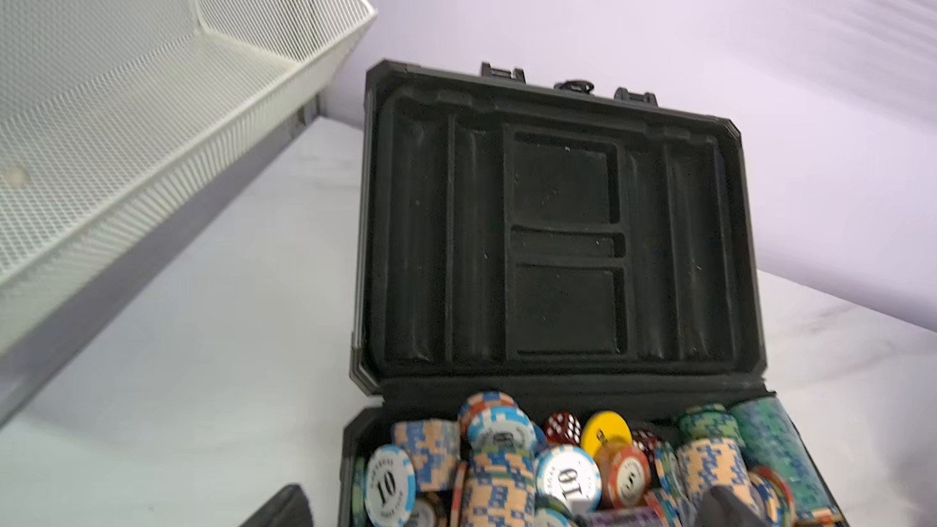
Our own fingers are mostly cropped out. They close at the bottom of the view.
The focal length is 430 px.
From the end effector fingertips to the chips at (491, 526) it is 0.15 m.
